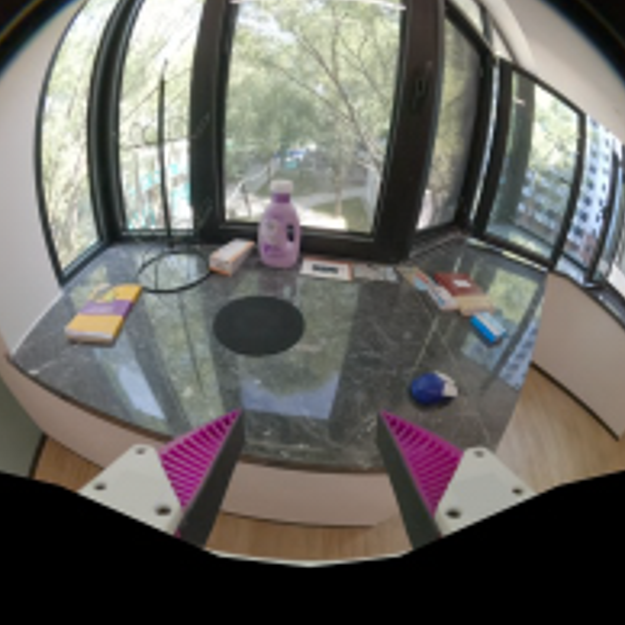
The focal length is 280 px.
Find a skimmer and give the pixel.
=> can't see any skimmer
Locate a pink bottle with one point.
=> 278,227
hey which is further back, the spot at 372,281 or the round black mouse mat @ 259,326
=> the spot at 372,281
